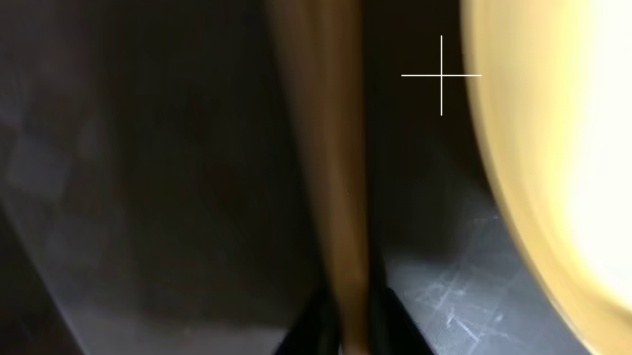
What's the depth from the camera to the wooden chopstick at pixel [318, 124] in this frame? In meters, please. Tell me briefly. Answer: Looks like 0.08 metres.
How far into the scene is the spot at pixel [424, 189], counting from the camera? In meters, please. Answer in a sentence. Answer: The depth is 0.08 metres.
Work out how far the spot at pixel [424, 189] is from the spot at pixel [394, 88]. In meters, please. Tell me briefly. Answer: roughly 0.02 metres
